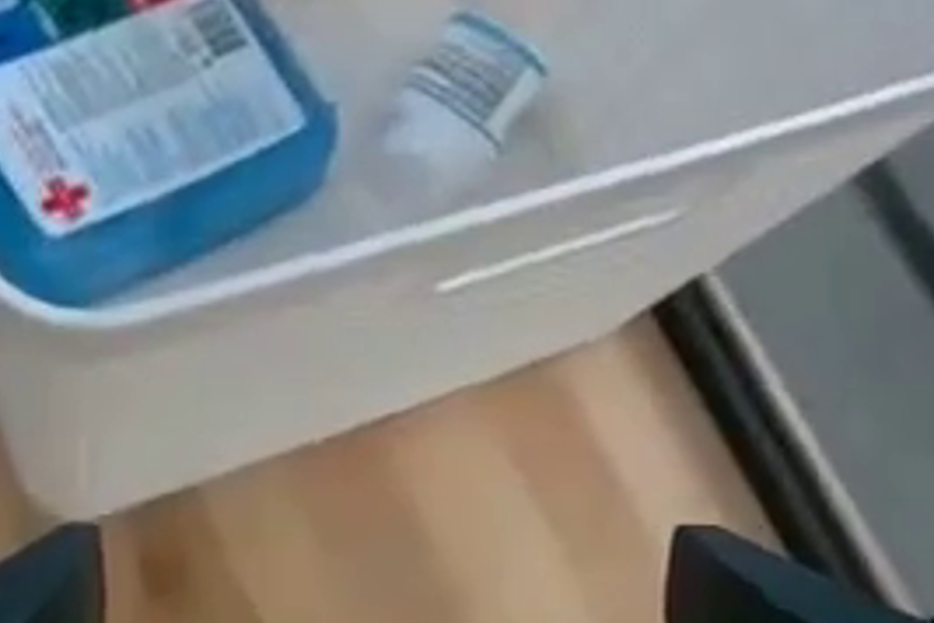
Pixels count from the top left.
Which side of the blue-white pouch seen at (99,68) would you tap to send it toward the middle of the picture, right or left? left
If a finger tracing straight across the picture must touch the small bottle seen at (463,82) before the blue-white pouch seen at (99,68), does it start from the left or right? right
